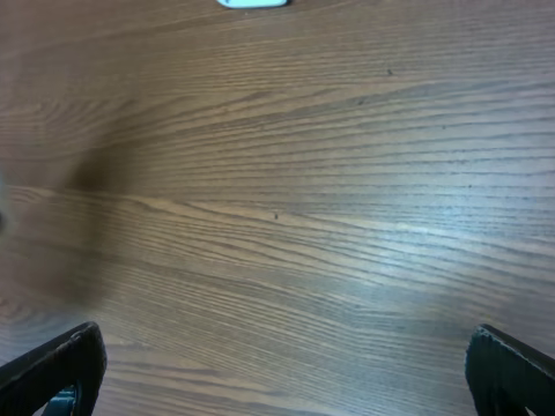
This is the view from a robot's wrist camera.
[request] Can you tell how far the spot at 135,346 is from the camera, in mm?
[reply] Maybe 421 millimetres.
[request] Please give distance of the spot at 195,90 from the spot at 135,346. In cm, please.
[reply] ~29.5 centimetres
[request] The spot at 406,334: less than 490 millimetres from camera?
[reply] yep
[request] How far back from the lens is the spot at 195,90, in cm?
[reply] About 42.4 centimetres.
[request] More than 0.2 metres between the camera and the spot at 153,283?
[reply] yep
